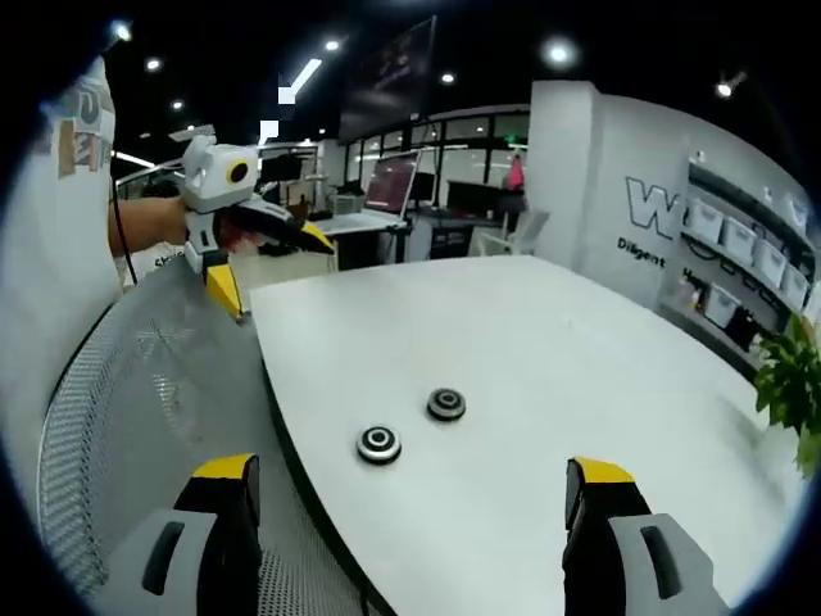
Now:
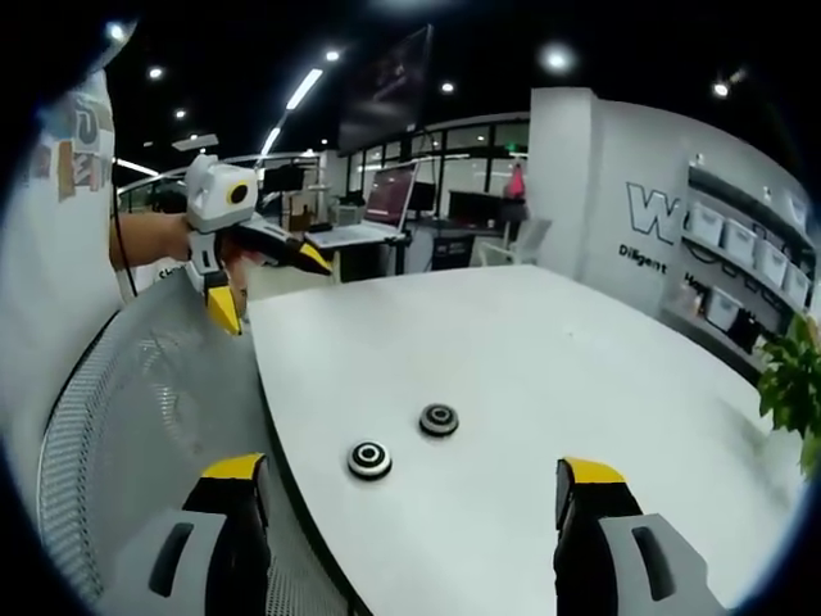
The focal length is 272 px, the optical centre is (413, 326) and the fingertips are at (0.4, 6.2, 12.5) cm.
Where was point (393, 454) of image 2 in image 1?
[402, 439]
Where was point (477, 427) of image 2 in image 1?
[483, 414]
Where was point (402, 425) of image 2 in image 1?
[410, 410]
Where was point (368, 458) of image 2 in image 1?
[378, 442]
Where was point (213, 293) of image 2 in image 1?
[212, 271]
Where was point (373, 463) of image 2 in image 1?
[383, 448]
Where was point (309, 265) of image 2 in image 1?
[312, 243]
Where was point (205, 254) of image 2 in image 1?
[204, 234]
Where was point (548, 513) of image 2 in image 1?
[555, 510]
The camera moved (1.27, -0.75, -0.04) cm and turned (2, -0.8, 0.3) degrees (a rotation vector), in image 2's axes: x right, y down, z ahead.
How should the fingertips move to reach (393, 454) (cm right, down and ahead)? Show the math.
Match in image 1: (402, 439)
Lens distortion: too large to triangulate
Depth ≈ 25.5 cm
Right of the camera ≈ -2.0 cm
Down from the camera ≈ 13.2 cm
From the fingertips = (right, down, depth) - fingertips = (-2.0, 13.2, 25.5) - (0.4, 6.2, 12.5) = (-2.4, 7.0, 13.0) cm
Between the fingers? no
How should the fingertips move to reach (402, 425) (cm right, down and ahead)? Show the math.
Match in image 1: (410, 410)
Lens distortion: small
With the camera's turn undone = (410, 410) rotated by (-2, 0.8, -0.3) degrees = (414, 421)
Shift in x = 414 - 402 = 12 px
Pixels from centre = 414 - 413 = 1 px
Depth = (focal length · move right - pixels from centre · move ahead) / shift = (272 · 1.27 - 1 · (-0.04)) / 12 = (345.44 - (-0.04)) / 12 = 345.48 / 12 = 28.8 cm
Right of the camera ≈ -1.3 cm
Down from the camera ≈ 11.0 cm
From the fingertips = (right, down, depth) - fingertips = (-1.3, 11.0, 28.8) - (0.4, 6.2, 12.5) = (-1.7, 4.8, 16.3) cm
Between the fingers? no
